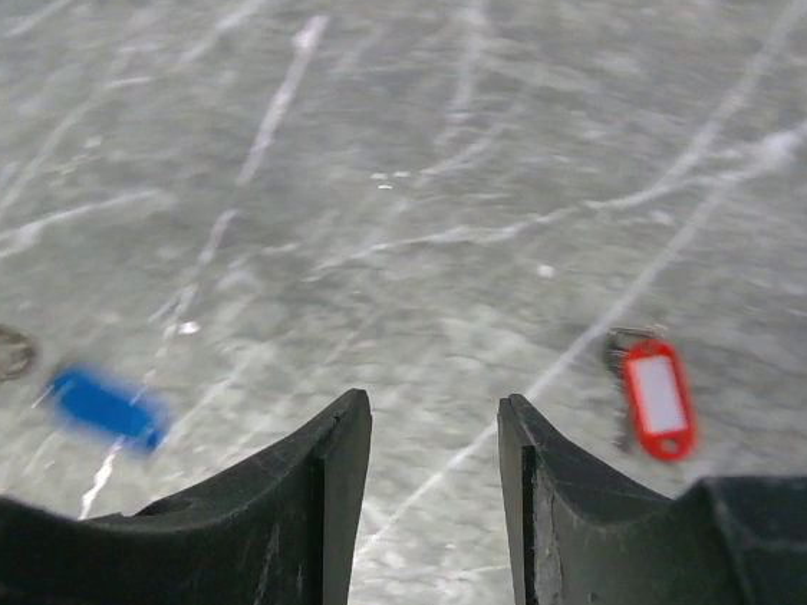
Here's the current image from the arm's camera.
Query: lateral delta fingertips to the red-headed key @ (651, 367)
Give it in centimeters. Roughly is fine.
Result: right 8 cm
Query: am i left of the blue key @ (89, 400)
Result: no
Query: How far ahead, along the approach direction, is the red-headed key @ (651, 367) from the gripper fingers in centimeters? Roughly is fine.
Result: 5 cm
